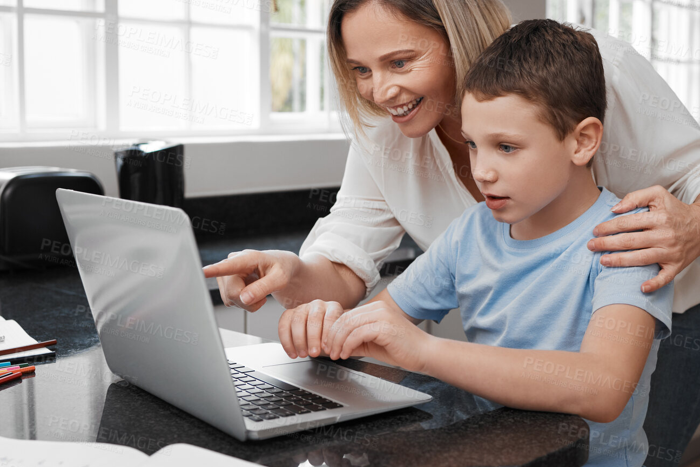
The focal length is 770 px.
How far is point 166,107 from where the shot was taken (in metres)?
2.25

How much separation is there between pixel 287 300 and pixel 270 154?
1229 mm

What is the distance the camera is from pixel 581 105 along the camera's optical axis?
95 cm

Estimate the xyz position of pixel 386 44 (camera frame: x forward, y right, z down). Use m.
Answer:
(1.13, 0.05, -0.28)

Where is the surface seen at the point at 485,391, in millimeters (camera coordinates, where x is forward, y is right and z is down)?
(785, 138, 160)

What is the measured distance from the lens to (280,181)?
93.1 inches

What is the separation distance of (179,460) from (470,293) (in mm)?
544

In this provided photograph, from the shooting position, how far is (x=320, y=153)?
8.11 feet

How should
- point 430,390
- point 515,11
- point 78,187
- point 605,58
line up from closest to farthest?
1. point 430,390
2. point 605,58
3. point 78,187
4. point 515,11

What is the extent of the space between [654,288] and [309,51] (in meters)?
1.99

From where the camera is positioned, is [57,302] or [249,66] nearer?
[57,302]

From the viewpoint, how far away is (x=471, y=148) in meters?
0.98

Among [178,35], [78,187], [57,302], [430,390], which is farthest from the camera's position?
[178,35]

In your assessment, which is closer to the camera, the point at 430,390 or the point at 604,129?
the point at 430,390

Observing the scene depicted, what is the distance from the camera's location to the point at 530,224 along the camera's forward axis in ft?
3.37

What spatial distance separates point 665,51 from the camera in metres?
4.10

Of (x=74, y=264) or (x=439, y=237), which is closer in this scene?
(x=439, y=237)

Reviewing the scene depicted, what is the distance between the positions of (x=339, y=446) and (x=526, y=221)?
468 millimetres

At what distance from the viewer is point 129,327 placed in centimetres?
82

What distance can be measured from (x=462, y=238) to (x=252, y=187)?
1280 millimetres

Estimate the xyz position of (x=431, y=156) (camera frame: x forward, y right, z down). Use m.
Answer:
(1.39, 0.15, -0.14)

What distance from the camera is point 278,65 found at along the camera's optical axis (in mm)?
2592

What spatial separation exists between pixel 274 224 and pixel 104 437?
1.62m
